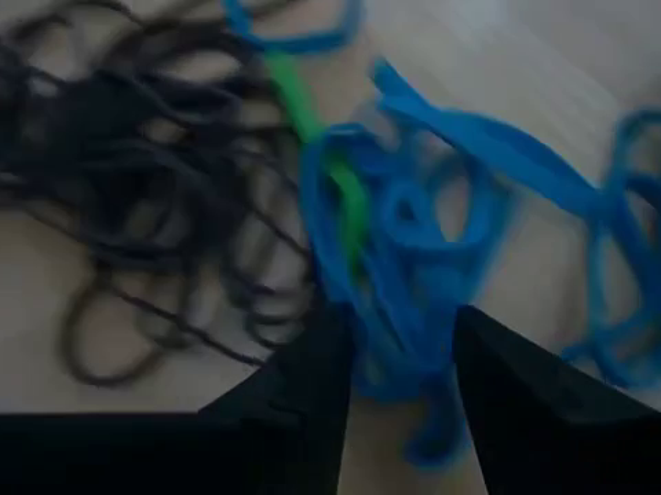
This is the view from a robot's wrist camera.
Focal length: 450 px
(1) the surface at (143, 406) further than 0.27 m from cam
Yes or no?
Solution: no
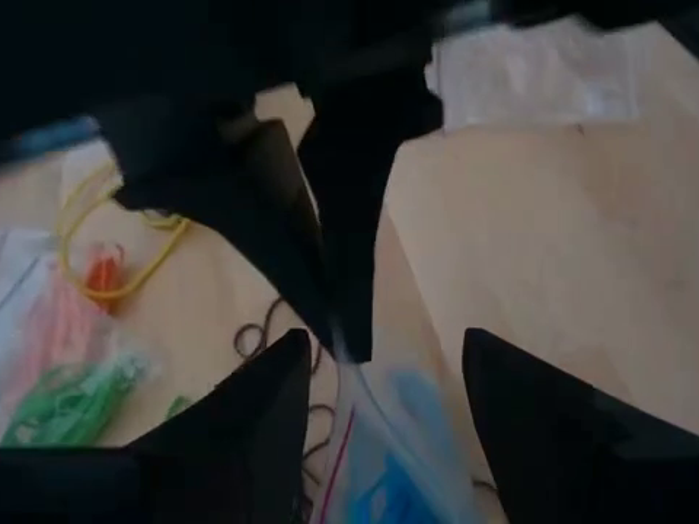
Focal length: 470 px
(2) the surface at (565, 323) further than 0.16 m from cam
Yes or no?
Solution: yes
